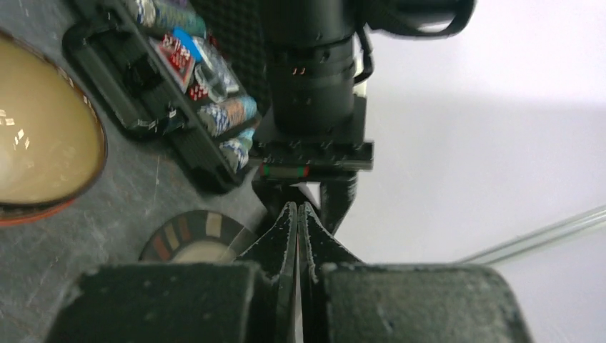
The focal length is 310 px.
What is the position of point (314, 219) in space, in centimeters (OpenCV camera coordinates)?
(0.5, 1.8, 11.5)

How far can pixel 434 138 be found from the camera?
2.078 ft

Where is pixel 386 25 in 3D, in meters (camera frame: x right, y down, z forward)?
(0.050, -0.087, 0.181)

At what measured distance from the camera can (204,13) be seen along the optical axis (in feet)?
1.781

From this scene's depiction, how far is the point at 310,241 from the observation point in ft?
0.310

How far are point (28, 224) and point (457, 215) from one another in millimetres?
702

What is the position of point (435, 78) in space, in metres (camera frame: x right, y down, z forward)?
(0.262, -0.184, 0.601)

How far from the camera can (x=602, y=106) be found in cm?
56.9

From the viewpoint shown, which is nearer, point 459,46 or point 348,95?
point 348,95

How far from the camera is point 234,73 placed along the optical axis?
546 millimetres

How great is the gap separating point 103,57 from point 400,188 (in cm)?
57.2

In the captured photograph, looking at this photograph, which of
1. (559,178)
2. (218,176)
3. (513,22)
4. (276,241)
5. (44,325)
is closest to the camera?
(276,241)

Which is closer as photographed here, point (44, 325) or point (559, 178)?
point (44, 325)

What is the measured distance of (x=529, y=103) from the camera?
588 mm

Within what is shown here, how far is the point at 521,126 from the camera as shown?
0.601m

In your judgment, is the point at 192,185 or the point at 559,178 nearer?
the point at 192,185

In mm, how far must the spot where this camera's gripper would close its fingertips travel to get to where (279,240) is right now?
55

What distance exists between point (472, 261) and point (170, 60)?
70.0 cm

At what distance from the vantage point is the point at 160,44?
37.7 cm

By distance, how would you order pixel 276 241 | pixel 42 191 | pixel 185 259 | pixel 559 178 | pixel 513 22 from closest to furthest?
pixel 276 241 → pixel 42 191 → pixel 185 259 → pixel 513 22 → pixel 559 178

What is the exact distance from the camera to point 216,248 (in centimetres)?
35.5

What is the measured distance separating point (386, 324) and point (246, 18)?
61.9 cm

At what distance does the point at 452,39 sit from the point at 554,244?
45.4 centimetres

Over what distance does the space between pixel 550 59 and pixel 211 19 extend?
24.52 inches

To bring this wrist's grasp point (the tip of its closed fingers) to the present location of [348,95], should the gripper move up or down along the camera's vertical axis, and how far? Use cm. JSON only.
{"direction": "up", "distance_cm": 6.7}

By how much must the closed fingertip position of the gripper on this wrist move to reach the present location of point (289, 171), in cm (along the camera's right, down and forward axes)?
(-0.6, -1.7, 4.9)

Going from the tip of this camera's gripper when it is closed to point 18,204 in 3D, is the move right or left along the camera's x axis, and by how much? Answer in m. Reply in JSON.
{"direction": "left", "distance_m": 0.137}
